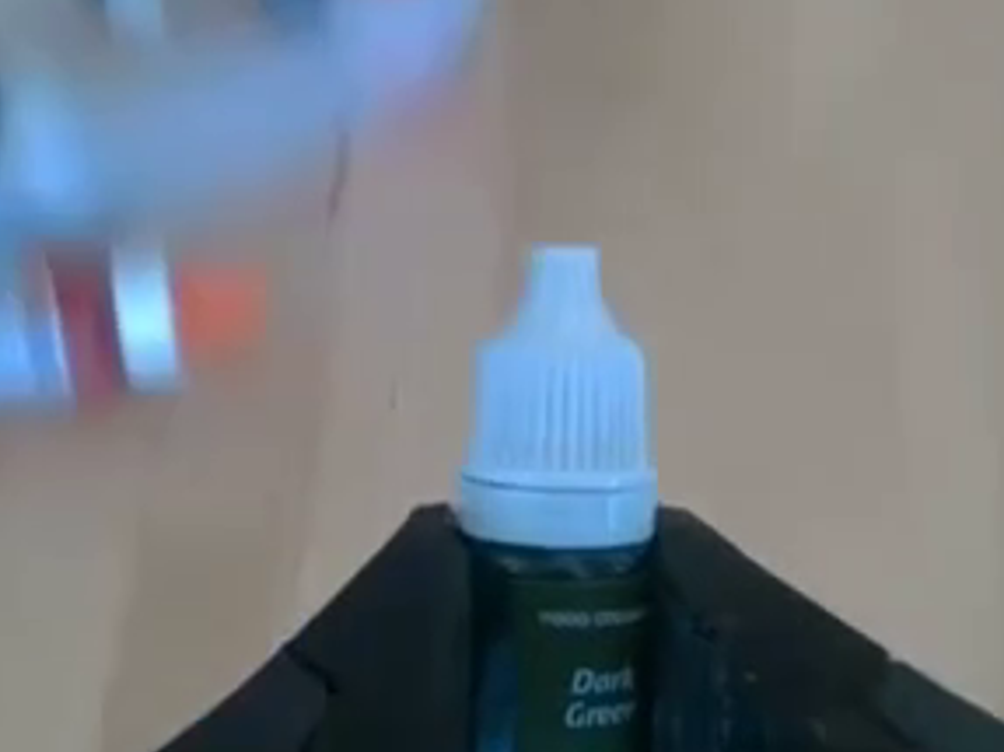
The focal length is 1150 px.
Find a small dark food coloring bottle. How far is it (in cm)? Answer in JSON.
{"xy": [554, 484], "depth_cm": 9.5}
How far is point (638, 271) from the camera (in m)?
0.343
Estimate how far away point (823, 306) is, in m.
0.339
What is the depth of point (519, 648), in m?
0.096
